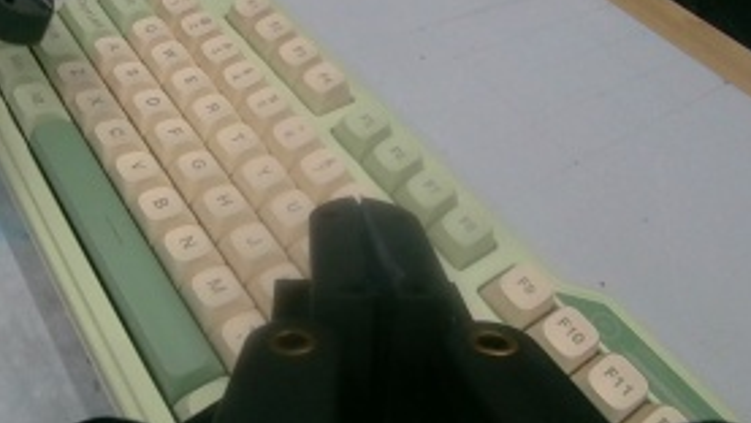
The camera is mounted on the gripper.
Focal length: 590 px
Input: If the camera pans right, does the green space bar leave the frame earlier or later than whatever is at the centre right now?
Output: earlier
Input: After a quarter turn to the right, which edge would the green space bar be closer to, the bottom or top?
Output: top
